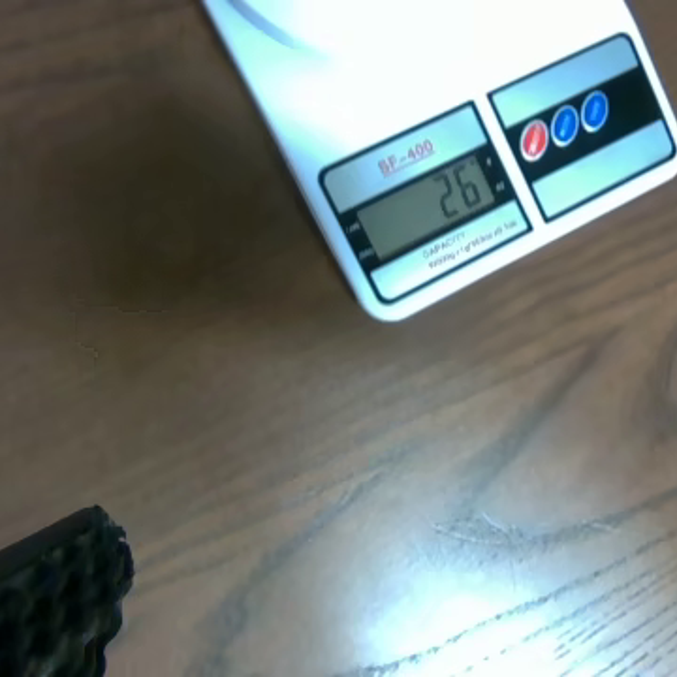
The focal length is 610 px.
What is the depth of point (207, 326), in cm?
23.3
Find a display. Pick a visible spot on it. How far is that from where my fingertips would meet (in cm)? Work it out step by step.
Where the fingertips would meet: pixel (412, 555), depth ≈ 9.5 cm
Display: pixel (427, 205), depth ≈ 23.2 cm
Ahead = object depth − fingertip depth = 23.2 − 9.5 = 13.7 cm
Right of the fingertips ≈ 0.4 cm
Down from the fingertips ≈ -8.4 cm
Distance = √(ahead² + right² + down²) = √(13.7² + 0.4² + (-8.4)²) = 16.1 cm
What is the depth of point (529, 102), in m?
0.24
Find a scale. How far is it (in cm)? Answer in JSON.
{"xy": [471, 119], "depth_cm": 23.4}
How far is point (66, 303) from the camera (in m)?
0.23
